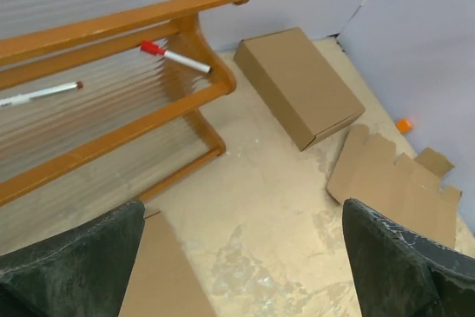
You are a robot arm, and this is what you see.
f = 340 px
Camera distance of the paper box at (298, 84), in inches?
About 28.2 inches.
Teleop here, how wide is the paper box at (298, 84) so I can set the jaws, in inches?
About 10.4 inches.
